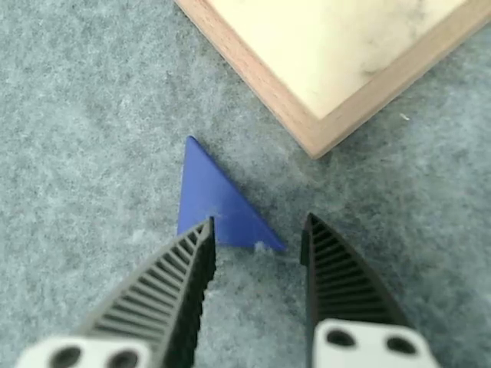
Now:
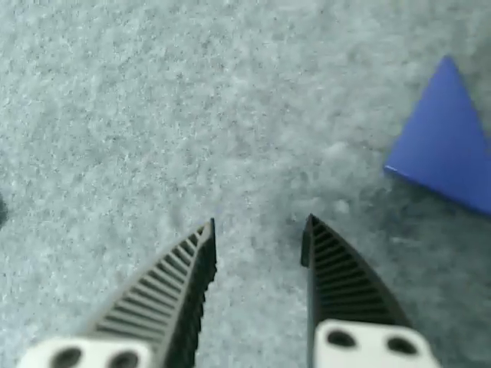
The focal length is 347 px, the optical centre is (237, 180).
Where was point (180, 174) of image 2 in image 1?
[28, 304]
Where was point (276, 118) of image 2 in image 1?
[91, 223]
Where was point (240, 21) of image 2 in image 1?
[36, 148]
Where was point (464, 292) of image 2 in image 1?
[275, 319]
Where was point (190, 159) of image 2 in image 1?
[33, 287]
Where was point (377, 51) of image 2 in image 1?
[148, 142]
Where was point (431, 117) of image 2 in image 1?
[194, 188]
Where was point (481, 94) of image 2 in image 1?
[231, 152]
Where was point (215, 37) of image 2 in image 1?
[20, 168]
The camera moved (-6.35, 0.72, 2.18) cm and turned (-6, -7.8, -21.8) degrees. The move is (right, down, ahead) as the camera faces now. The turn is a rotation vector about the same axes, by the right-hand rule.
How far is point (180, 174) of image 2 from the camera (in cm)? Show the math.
Same point in image 1: (28, 304)
Lens distortion: small
Corrected for the turn = (28, 304) rotated by (6, 7.8, 21.8) degrees = (69, 189)
Disparity in x = 69 − 180 = -111 px
Pixels from centre = 69 − 237 = -168 px
Depth = (focal length × move right − pixels from centre × move ahead) / disparity = (347 × (-6.35) − (-168) × 2.18) / (-111) = (-2203.45 − (-366.24)) / (-111) = -1837.21 / (-111) = 16.6 cm
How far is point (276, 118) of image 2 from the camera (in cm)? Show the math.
Same point in image 1: (91, 223)
Lens distortion: small
Corrected for the turn = (91, 223) rotated by (6, 7.8, 21.8) degrees = (144, 140)
Disparity in x = 144 − 276 = -132 px
Pixels from centre = 144 − 237 = -93 px
Depth = (focal length × move right − pixels from centre × move ahead) / disparity = (347 × (-6.35) − (-93) × 2.18) / (-132) = (-2203.45 − (-202.74)) / (-132) = -2000.71 / (-132) = 15.2 cm
